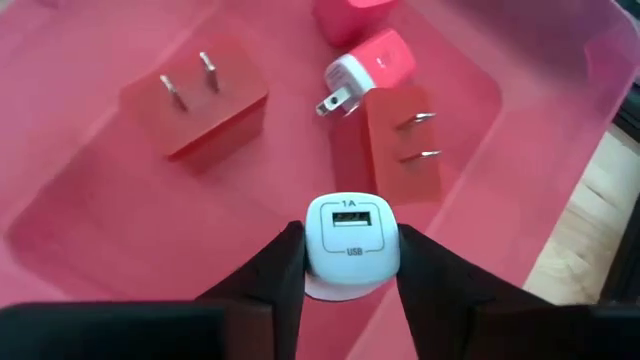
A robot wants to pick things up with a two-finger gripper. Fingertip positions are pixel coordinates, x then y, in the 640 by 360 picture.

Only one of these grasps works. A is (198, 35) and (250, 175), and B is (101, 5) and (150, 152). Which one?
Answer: A

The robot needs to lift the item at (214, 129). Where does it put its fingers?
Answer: [[169, 60], [243, 163]]

